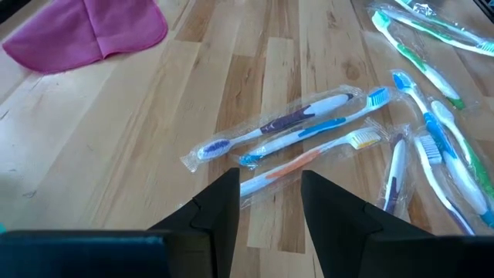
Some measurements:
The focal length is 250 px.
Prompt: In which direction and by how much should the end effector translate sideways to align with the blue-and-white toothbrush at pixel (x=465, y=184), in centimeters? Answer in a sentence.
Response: The lateral move that lines the hand up with the blue-and-white toothbrush at pixel (x=465, y=184) is 17.7 centimeters to the right.

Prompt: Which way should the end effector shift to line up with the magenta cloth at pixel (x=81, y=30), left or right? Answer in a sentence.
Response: Horizontally, the magenta cloth at pixel (x=81, y=30) is offset from the gripper to the left.

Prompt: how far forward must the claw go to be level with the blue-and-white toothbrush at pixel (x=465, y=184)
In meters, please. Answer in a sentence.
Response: Moving straight along its axis, the tool tip reaches the level of the blue-and-white toothbrush at pixel (x=465, y=184) after 0.092 meters.

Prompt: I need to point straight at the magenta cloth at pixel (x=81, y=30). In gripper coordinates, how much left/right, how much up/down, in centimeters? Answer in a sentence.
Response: The gripper should go 23.0 centimeters to the left and 8.1 centimeters up.

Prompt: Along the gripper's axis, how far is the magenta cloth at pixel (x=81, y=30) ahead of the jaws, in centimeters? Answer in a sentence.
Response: Only counting the approach direction, the magenta cloth at pixel (x=81, y=30) is forward of the fingertip plane by 25.6 centimeters.

